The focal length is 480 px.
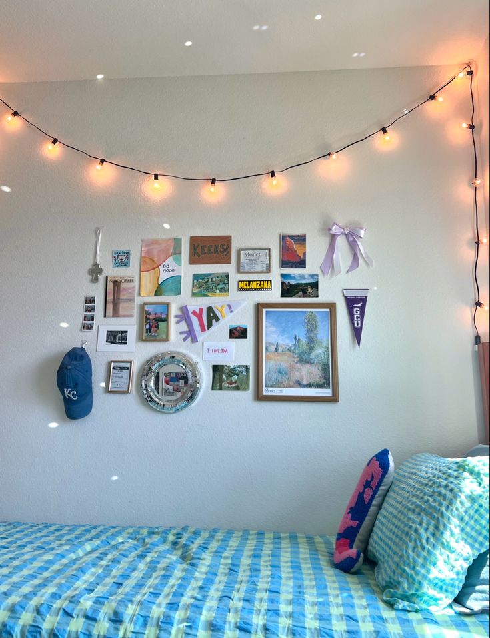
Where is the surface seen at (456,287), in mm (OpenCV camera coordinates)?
(927, -139, 2115)

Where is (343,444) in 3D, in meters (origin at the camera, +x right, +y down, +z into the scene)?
(0.42, 0.54, 2.07)

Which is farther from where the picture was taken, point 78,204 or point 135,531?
point 78,204

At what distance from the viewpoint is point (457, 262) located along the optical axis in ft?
7.00

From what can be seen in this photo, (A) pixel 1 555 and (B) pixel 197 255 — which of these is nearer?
(A) pixel 1 555

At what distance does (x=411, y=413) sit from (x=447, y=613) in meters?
0.89

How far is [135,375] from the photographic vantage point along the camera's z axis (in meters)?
2.22

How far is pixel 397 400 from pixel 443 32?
1.59 meters

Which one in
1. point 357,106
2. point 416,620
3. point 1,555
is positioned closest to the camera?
point 416,620

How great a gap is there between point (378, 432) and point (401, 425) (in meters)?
0.10

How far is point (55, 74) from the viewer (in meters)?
2.42

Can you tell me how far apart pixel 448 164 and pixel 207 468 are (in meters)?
1.75

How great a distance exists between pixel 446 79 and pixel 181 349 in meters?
1.76

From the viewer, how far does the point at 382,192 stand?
7.28ft

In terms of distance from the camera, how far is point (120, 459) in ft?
7.12

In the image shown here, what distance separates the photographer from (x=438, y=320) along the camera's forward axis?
6.91 ft

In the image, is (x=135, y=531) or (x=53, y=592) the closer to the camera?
(x=53, y=592)

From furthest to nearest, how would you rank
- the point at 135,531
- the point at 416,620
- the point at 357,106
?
the point at 357,106 → the point at 135,531 → the point at 416,620

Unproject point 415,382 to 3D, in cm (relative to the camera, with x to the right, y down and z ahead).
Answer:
(73, 27, 208)

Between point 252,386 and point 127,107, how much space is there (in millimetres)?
1520

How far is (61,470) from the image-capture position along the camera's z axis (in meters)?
2.19

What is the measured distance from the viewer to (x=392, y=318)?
213cm

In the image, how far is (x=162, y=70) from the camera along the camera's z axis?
237 centimetres
